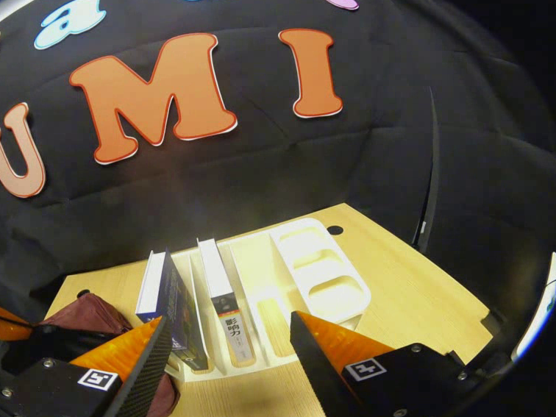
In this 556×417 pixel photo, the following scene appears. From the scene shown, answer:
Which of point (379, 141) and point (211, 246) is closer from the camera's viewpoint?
point (211, 246)

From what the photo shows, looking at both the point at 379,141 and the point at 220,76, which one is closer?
the point at 220,76

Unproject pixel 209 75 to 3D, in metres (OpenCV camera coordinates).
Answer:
(-0.137, -0.358, 0.458)

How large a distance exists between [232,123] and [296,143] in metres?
0.20

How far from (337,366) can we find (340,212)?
828 mm

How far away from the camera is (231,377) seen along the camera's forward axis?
0.35 meters

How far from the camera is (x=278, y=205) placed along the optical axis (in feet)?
2.49

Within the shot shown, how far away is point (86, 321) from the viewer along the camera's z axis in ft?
1.06

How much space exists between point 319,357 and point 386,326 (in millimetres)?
438

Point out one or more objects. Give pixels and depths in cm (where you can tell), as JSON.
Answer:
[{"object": "dark blue book", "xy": [178, 305]}, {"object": "white-spined book", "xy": [224, 298], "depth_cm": 28.7}, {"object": "schoolbag", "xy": [90, 316], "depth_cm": 33.4}, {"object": "bookshelf", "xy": [318, 268], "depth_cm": 40.5}]

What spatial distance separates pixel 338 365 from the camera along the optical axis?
0.08 meters

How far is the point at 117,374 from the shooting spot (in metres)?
0.06

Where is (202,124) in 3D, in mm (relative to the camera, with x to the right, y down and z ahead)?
(-173, -234, 522)

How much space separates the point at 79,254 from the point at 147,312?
1.833 feet

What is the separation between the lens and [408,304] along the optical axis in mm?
460

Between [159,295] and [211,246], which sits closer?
[159,295]

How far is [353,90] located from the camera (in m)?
0.62

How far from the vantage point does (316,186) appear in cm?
77.4
